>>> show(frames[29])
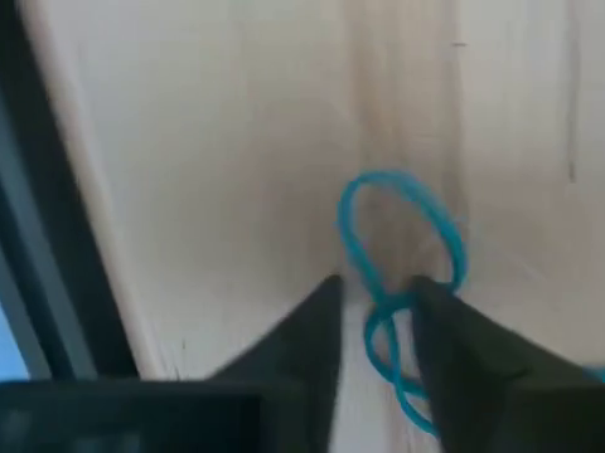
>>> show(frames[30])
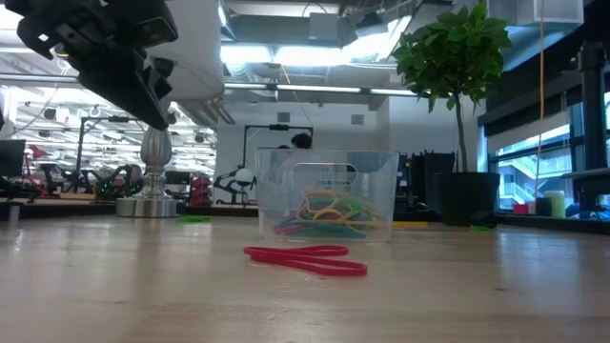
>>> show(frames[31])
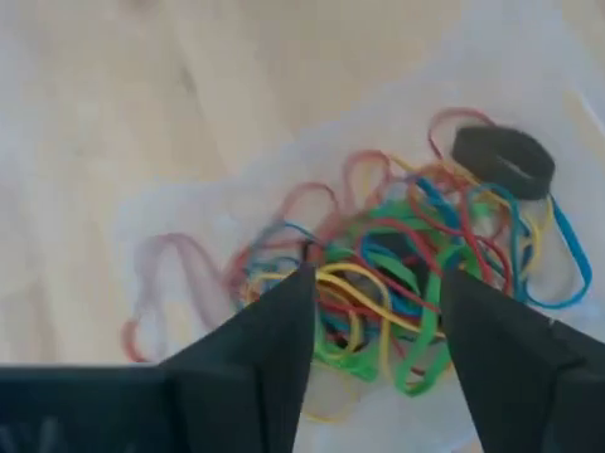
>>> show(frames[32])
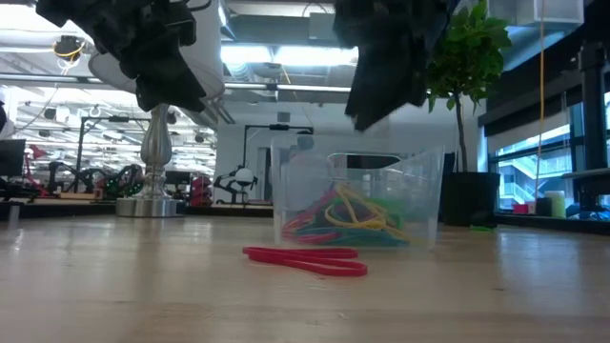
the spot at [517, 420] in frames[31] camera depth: 0.07 m.
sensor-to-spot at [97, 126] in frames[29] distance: 0.08 m.
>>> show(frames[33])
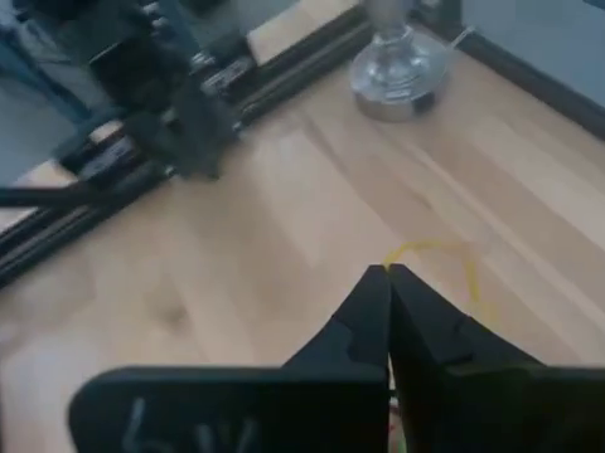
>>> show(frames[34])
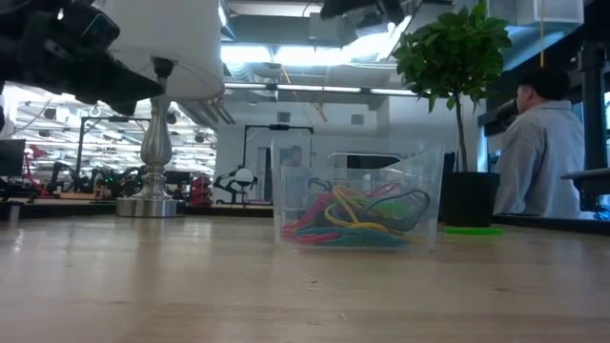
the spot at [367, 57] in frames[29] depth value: 0.06 m.
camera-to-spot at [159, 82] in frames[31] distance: 0.28 m.
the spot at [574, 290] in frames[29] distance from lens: 0.08 m.
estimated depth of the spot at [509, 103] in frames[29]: 0.07 m.
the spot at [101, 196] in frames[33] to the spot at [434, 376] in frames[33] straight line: 0.57 m.
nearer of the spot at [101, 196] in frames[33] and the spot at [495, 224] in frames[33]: The spot at [495, 224] in frames[33].
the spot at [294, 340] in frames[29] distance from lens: 0.07 m.
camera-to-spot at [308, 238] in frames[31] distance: 0.23 m.
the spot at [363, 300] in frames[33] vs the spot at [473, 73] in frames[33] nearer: The spot at [363, 300] in frames[33].
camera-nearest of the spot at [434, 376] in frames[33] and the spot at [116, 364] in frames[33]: The spot at [434, 376] in frames[33].
